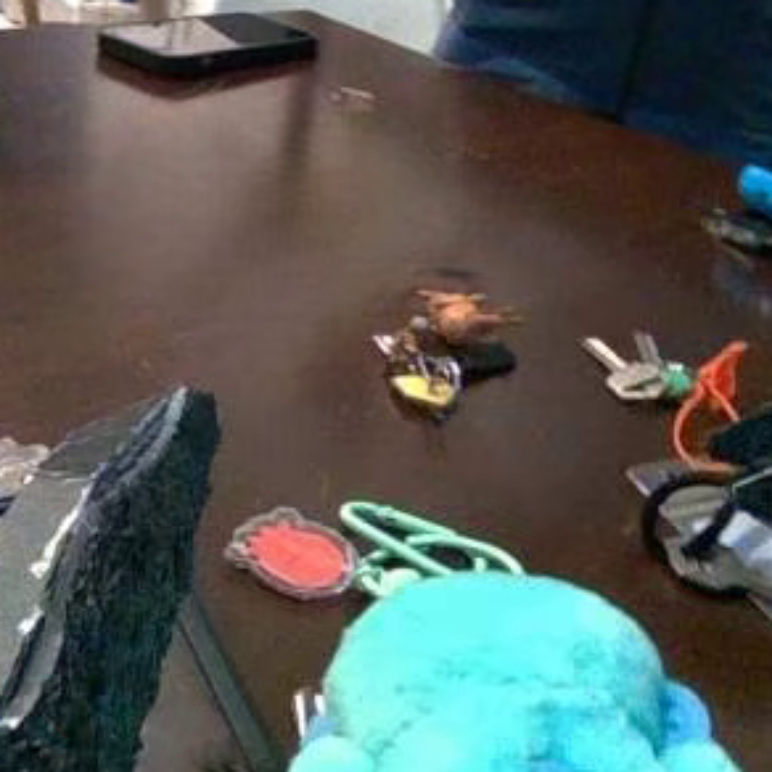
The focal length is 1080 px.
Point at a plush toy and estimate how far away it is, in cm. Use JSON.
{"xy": [506, 738], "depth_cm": 19.0}
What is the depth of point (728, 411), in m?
0.39
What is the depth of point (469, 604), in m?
0.23
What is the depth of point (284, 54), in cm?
78.5
